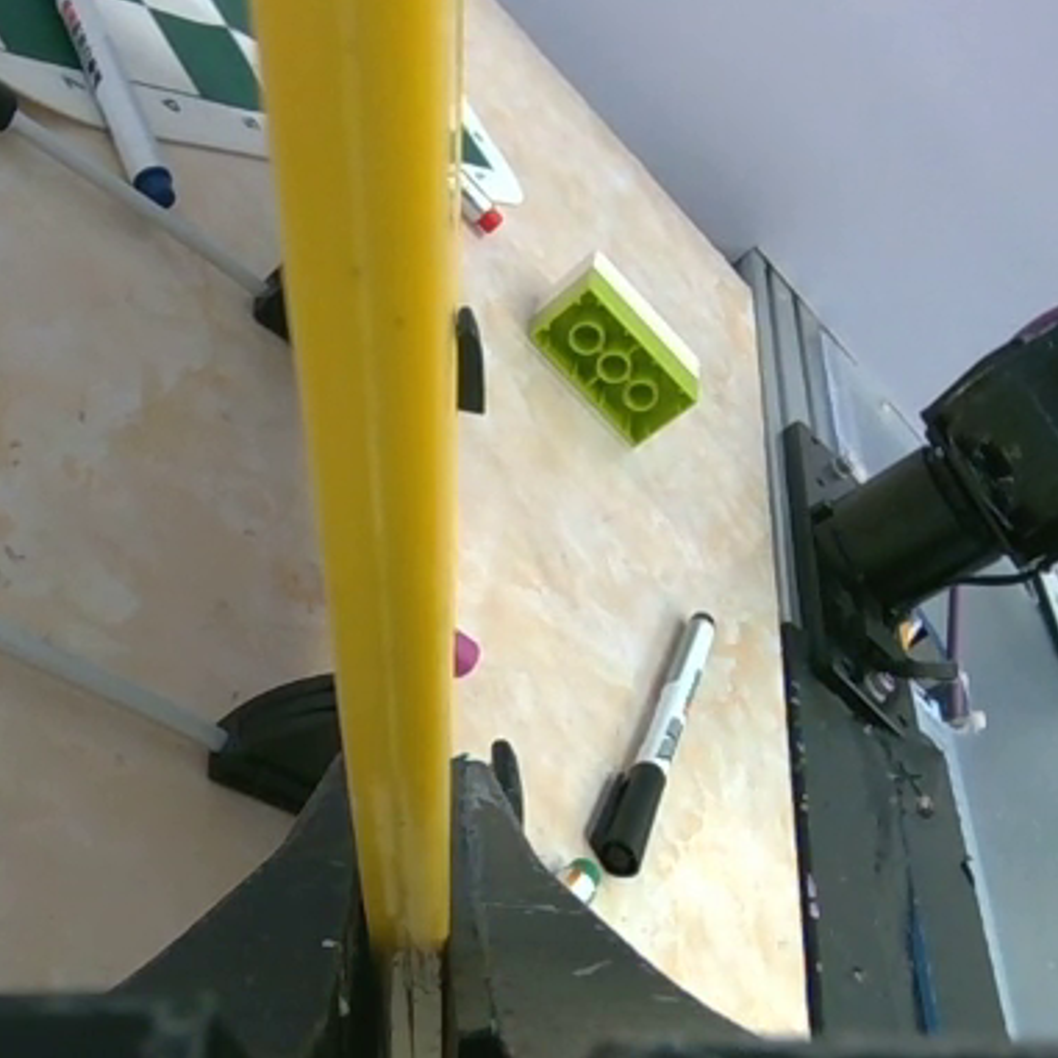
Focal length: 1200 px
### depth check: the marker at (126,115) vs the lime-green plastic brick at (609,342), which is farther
The lime-green plastic brick.

